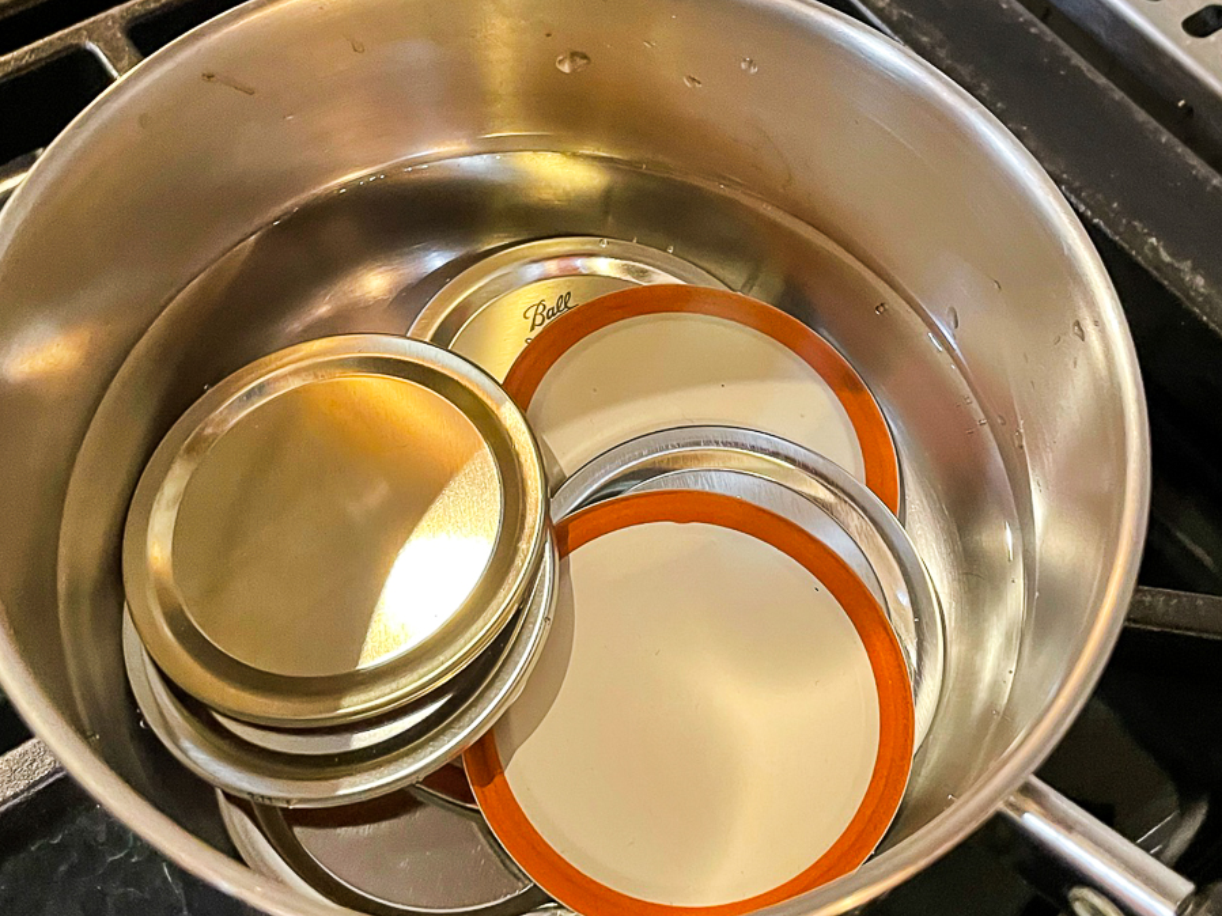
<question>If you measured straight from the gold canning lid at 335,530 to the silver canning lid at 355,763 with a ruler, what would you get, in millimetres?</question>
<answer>Around 39 millimetres.</answer>
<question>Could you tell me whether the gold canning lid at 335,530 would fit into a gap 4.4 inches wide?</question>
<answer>Yep.</answer>
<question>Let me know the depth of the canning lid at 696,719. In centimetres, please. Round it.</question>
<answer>Around 25 centimetres.</answer>
